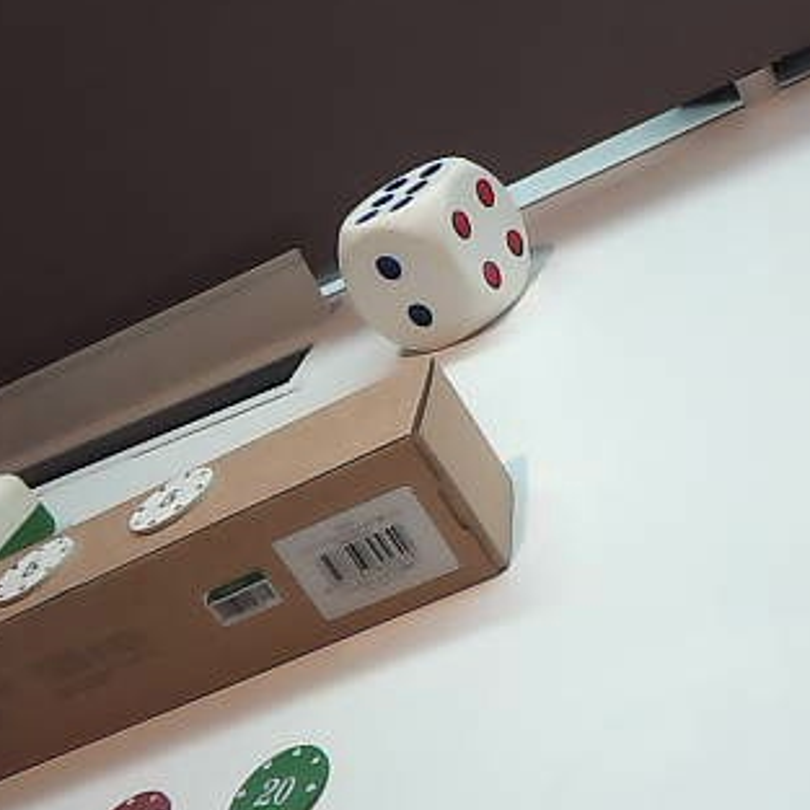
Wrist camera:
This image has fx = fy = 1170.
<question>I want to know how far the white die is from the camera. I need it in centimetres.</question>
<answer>63.2 centimetres</answer>
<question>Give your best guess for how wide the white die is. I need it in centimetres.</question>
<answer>11.0 centimetres</answer>
